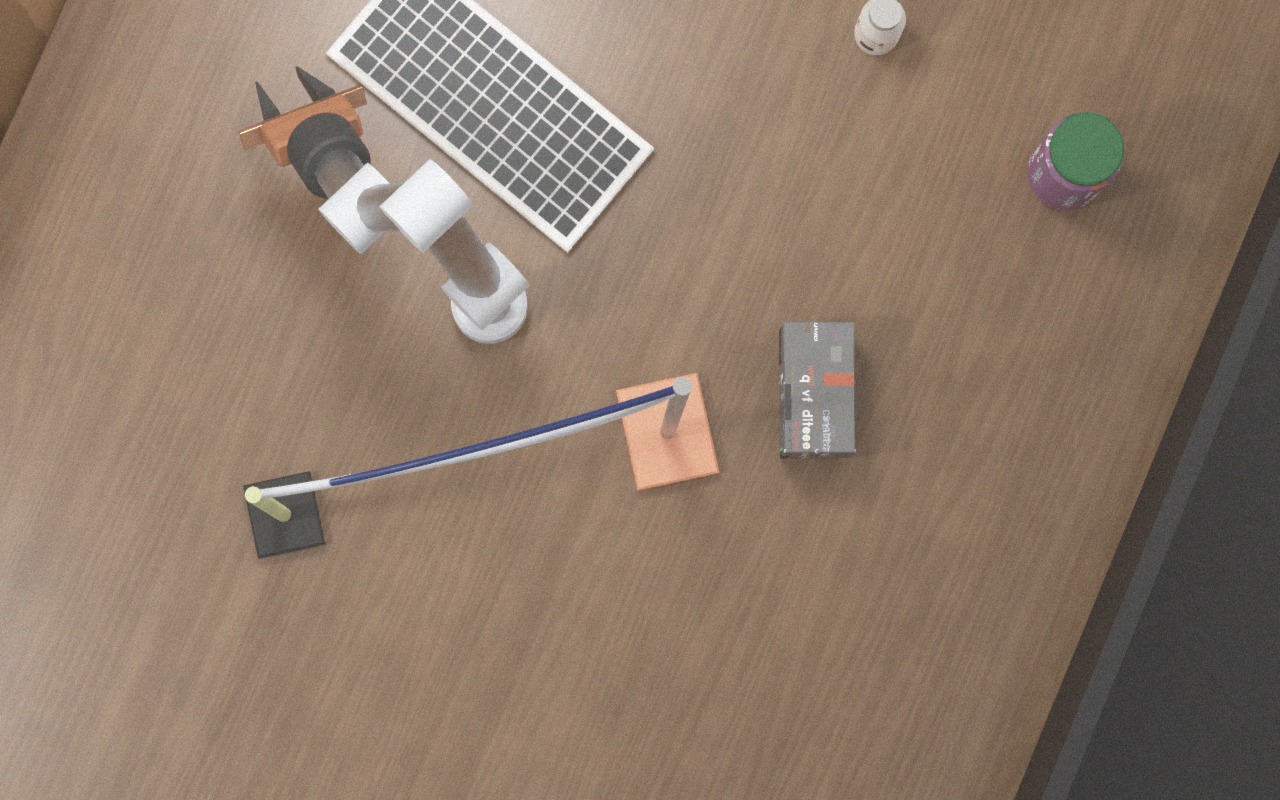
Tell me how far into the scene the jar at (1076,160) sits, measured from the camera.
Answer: 2.93 m
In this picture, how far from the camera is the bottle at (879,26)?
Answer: 2.99 m
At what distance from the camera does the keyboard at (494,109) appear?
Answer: 3.05 m
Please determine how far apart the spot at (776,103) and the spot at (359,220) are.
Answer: 0.49 m
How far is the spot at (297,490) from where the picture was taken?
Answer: 2.76 m
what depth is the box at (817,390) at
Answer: 2.98 m
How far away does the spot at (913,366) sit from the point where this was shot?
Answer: 3.05 m
